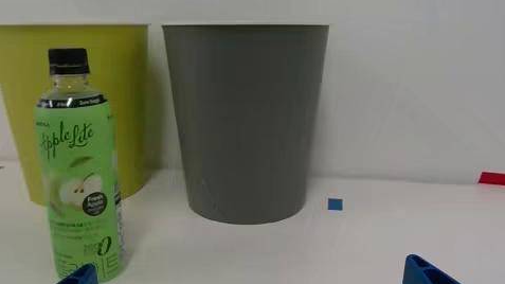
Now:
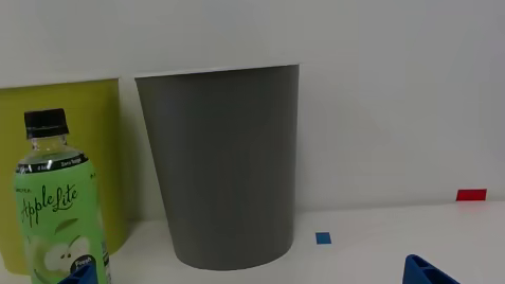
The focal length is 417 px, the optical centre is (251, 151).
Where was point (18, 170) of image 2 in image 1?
[39, 104]
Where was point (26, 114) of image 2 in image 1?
[50, 51]
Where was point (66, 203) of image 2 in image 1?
[82, 141]
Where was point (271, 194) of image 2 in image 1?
[286, 155]
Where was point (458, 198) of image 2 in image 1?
[481, 181]
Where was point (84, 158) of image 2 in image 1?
[102, 99]
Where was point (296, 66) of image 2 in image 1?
[326, 27]
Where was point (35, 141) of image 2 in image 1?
[57, 78]
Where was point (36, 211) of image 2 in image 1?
[54, 145]
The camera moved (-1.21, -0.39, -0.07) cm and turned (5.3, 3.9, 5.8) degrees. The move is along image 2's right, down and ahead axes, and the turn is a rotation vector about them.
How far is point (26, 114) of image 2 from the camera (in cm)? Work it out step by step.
Match in image 1: (50, 51)
Lens distortion: small
With the camera's turn undone = (50, 51) rotated by (-5.3, -3.9, -5.8) degrees = (10, 111)
Parallax in x = 10 - 26 = -16 px
Pixels from centre = 10 - 251 = -241 px
Depth = (focal length · move right - pixels from centre · move ahead) / parallax = (417 · (-1.21) - (-241) · (-0.07)) / (-16) = (-504.57 - 16.87) / (-16) = -521.44 / (-16) = 32.6 cm
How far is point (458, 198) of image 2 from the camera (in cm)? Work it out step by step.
Match in image 1: (481, 181)
Lens distortion: small
With the camera's turn undone = (481, 181) rotated by (-5.3, -3.9, -5.8) degrees = (451, 197)
Parallax in x = 451 - 458 = -7 px, too small to triangulate
Estimated depth ≈ 65.1 cm
